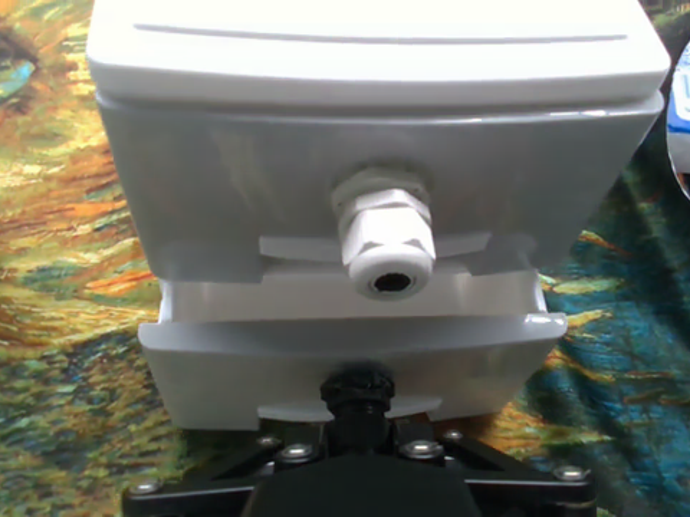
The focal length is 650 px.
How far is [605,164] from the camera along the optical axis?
20.8 cm

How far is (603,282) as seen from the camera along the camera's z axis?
38.4 cm

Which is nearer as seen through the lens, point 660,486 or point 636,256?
point 660,486

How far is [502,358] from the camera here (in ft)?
0.750

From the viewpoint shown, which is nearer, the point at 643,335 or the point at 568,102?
the point at 568,102

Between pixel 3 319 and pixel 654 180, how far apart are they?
386mm

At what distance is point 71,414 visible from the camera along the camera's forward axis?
1.037 feet

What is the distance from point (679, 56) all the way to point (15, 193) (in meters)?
0.405

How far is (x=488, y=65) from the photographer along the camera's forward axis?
0.595 ft

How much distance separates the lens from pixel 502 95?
0.182 meters

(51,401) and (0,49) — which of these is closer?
(51,401)

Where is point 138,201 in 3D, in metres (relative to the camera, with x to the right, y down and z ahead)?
(-0.064, -0.018, 0.205)

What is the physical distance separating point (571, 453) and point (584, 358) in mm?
57

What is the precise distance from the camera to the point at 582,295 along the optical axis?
0.378 m

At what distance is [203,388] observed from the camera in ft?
0.779

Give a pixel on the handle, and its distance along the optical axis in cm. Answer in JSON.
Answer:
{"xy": [384, 257], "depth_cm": 18.0}

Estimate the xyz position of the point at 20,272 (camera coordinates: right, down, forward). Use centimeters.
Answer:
(-17.3, 0.7, 35.7)

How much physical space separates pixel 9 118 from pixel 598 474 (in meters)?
0.399

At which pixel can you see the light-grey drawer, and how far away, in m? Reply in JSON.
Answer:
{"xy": [224, 356], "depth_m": 0.212}
